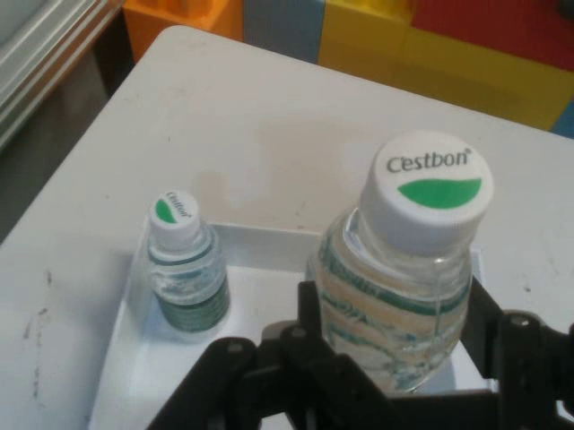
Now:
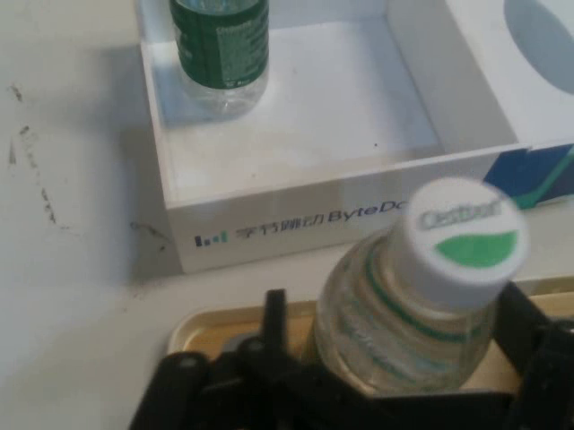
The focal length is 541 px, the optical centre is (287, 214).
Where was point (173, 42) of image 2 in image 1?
hidden
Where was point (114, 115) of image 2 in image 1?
[109, 314]
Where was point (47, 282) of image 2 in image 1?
out of view
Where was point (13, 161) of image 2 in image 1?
[26, 337]
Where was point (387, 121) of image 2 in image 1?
hidden
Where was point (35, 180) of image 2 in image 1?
[35, 358]
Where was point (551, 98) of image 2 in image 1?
out of view
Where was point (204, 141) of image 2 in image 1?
[165, 357]
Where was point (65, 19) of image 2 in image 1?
[106, 218]
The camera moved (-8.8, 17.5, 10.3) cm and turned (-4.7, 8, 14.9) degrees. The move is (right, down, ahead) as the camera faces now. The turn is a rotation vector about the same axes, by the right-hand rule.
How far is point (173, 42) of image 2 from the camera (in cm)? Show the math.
Same point in image 1: hidden, so can't triangulate
Depth by eye ≈ 42.7 cm
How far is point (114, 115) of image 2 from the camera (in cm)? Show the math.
Same point in image 1: (109, 314)
Lens distortion: small
Corrected for the turn = (109, 314) rotated by (4.7, -8, -14.9) degrees = (53, 327)
Disparity in y = 327 − 115 = 212 px
Pixels from centre = 327 − 214 = 113 px
Depth = (focal length × move down − pixels from centre × move ahead) / disparity = (541 × 17.5 − 113 × 10.3) / 212 = (9467.5 − 1163.9) / 212 = 8303.6 / 212 = 39.2 cm
